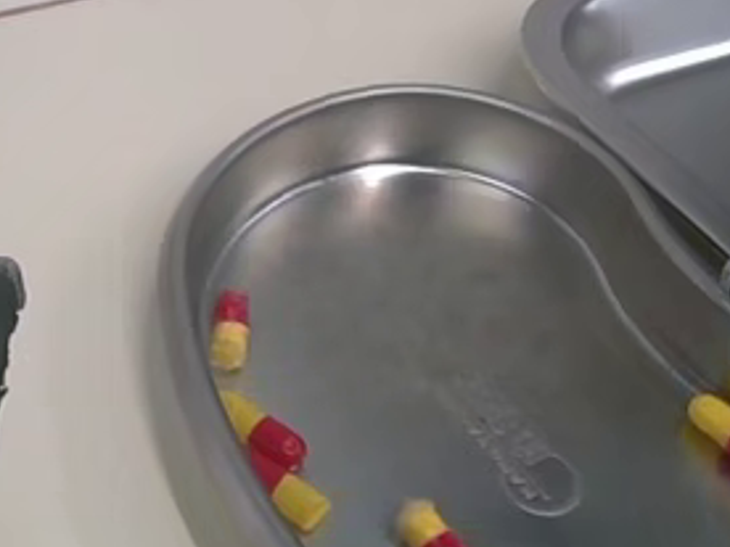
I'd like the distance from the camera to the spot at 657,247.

I'd estimate 22.7 cm.

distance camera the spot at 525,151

I'd say 25.7 cm.

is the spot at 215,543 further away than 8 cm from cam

yes

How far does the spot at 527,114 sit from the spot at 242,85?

I get 8.3 cm.

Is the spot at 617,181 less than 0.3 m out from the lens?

yes

